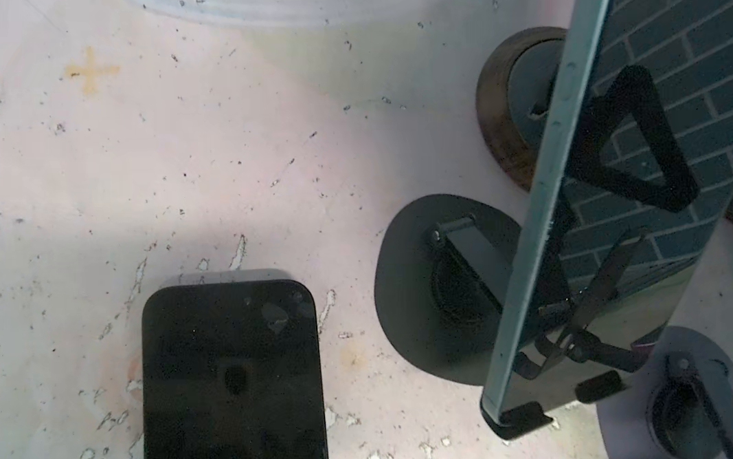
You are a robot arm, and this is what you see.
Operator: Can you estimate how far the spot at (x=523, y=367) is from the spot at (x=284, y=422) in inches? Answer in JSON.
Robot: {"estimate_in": 3.6}
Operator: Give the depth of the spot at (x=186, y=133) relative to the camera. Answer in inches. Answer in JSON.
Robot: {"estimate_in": 8.3}
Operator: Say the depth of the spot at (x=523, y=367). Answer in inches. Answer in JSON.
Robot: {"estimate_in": 6.2}
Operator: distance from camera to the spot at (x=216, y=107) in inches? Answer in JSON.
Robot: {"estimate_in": 8.6}
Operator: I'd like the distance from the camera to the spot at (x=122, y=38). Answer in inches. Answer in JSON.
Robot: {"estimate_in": 8.5}
